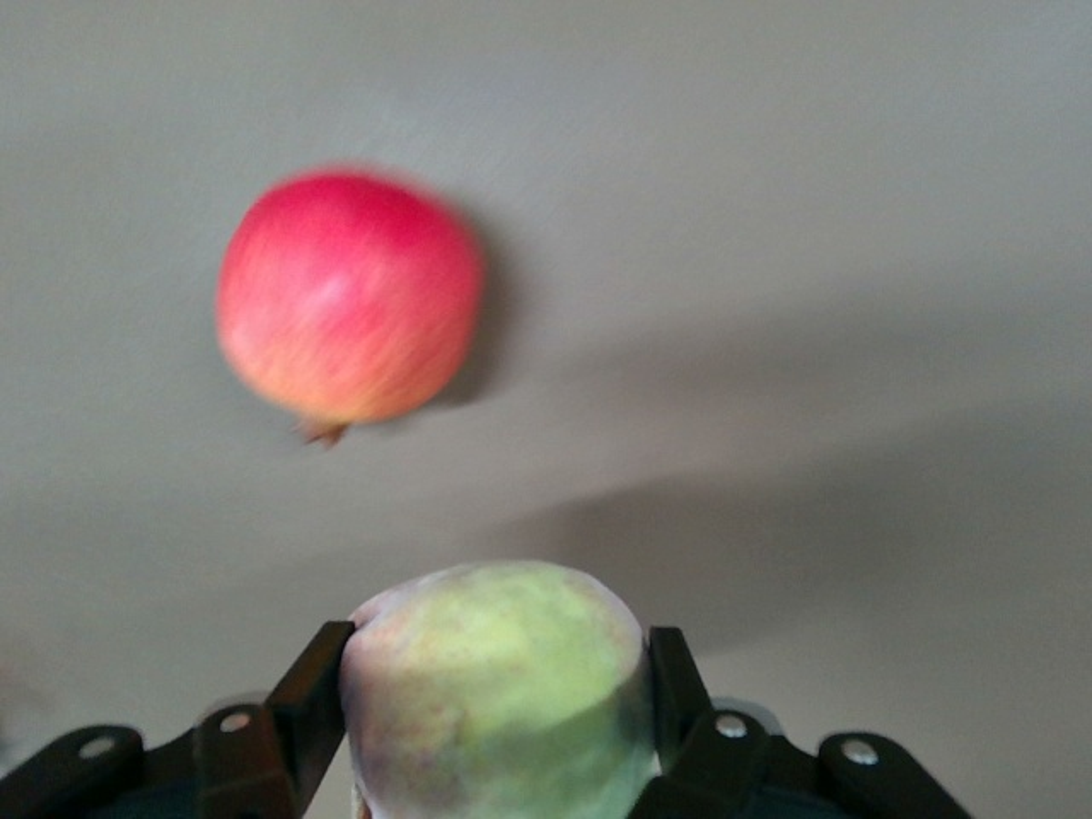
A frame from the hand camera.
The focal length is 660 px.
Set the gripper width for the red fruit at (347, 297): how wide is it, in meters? 0.073 meters
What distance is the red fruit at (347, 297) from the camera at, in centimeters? 17.7 centimeters
